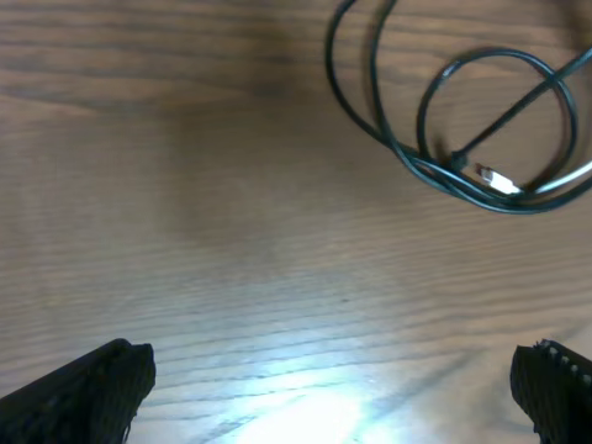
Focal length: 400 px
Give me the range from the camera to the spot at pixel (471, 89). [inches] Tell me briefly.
10.2 inches from the camera.

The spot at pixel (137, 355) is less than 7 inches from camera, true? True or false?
true

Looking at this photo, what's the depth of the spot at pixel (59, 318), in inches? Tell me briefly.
9.0 inches or so.

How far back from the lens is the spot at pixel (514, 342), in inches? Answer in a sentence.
It's 10.0 inches away.

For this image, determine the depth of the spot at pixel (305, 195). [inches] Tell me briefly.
About 9.7 inches.

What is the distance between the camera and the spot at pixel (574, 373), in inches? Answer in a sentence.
Its depth is about 3.0 inches.

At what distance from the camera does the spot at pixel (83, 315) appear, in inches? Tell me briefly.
Approximately 9.0 inches.

